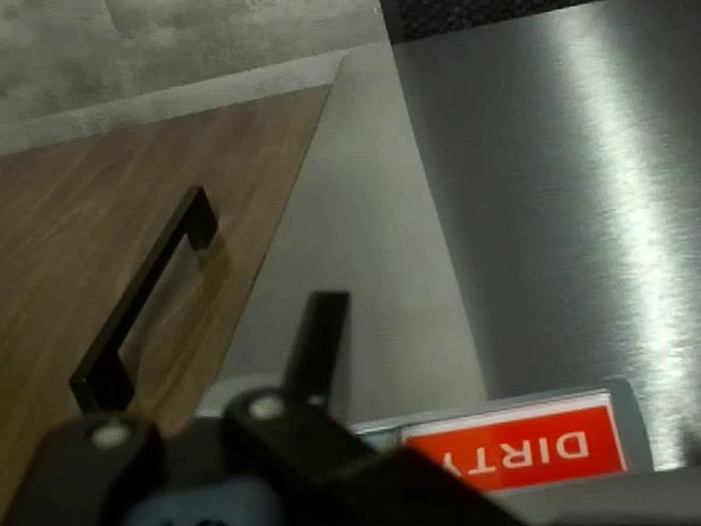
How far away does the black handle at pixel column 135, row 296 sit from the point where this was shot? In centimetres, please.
48.9 cm.
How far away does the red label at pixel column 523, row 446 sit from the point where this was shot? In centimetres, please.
30.9 cm.
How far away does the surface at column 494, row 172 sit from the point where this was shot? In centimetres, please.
53.8 cm.
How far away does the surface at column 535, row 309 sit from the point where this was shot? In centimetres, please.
39.3 cm.
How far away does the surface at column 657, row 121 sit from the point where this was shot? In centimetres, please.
54.0 cm.
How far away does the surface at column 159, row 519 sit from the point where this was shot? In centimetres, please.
11.0 cm.
